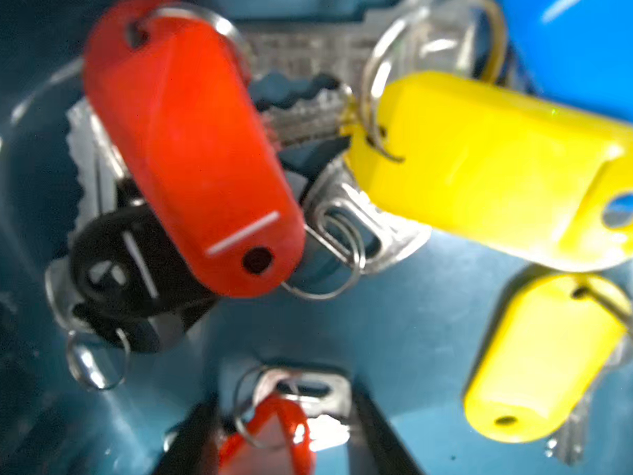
(1) Check whether the distance from the camera to the red-tagged key @ (267,470) exceeds 160 mm.
Solution: No
(2) Using depth, how far is the red-tagged key @ (267,470) from the surface at (255,368) (mm)?
Solution: About 21 mm, straight-line.
(3) Which is at a greater distance from the camera, the surface at (144,418) or the surface at (569,0)?
Solution: It would be the surface at (144,418).
(4) Checking: how far is the surface at (530,438) from my camera right now (mm)?
Solution: The surface at (530,438) sits about 95 mm away.
(5) What's the depth to the surface at (255,368) (mm)?
Solution: The surface at (255,368) sits about 86 mm away.
(6) Need to know the nearer one: the surface at (568,47) or the surface at (235,421).
Solution: Looks like the surface at (568,47).
